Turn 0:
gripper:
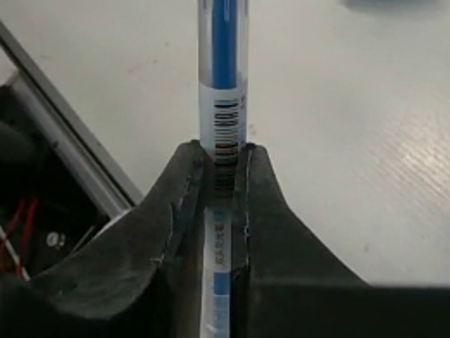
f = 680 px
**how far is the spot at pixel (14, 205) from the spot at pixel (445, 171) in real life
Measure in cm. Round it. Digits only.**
32

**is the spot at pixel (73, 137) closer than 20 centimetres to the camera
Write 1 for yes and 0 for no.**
0

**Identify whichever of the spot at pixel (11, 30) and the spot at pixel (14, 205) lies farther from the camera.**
spot at pixel (11, 30)

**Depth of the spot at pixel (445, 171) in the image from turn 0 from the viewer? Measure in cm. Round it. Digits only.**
36

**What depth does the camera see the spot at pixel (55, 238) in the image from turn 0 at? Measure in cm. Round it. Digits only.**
48

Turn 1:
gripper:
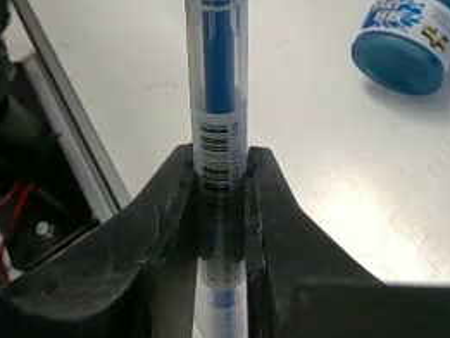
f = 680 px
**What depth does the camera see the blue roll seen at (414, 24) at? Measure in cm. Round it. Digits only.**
42

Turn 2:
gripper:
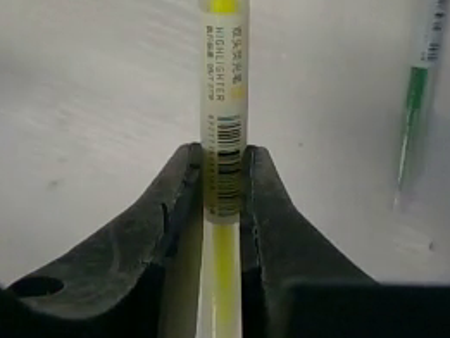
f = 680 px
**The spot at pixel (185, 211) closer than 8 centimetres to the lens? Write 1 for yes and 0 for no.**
0

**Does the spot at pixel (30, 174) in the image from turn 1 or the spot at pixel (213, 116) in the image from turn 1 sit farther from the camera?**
spot at pixel (30, 174) in the image from turn 1

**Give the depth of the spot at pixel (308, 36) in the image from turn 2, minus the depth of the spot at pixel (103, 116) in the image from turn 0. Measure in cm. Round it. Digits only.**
-29

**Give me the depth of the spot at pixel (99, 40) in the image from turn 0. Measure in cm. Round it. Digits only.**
56

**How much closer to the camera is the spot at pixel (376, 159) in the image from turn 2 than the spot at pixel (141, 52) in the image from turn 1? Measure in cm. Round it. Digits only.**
33

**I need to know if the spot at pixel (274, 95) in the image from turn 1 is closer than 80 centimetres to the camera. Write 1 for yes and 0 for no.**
1

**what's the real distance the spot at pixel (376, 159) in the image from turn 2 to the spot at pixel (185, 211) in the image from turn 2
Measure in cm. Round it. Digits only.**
15

